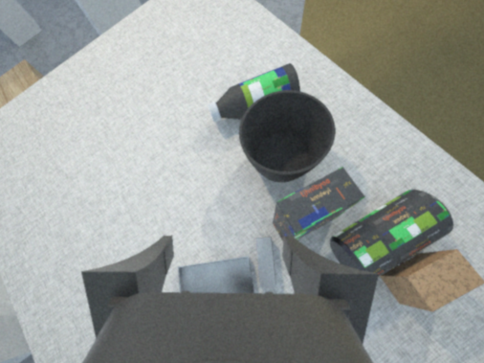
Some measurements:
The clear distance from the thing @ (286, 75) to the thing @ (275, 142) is 2.6 cm.
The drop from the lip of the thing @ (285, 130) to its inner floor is 7.8 cm.
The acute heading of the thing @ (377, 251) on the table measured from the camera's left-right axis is 32°.
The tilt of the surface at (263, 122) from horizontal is 77°.
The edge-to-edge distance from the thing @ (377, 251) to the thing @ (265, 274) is 7.4 cm.
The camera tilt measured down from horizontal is 70°.
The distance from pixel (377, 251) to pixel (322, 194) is 10.2 cm.
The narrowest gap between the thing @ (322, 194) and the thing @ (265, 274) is 1.3 cm.
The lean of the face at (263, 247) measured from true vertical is 90°.
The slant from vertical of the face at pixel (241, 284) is 90°.
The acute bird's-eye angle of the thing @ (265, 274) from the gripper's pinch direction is 87°.
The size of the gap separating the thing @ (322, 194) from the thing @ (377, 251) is 1.7 cm.
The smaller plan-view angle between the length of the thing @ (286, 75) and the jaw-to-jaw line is 19°.
